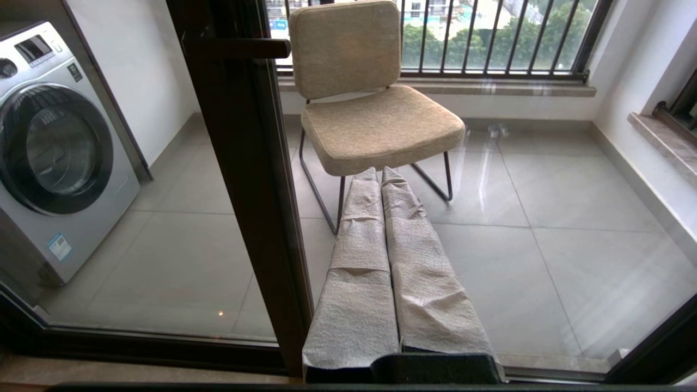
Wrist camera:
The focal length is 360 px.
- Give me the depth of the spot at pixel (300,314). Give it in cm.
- 81.7 centimeters
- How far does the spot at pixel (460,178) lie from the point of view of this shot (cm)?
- 173.1 centimeters
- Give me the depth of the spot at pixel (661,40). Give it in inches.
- 60.8 inches
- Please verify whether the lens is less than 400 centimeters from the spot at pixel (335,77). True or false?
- true
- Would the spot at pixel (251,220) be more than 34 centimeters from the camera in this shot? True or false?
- true
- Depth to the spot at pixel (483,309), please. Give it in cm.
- 124.5 centimeters
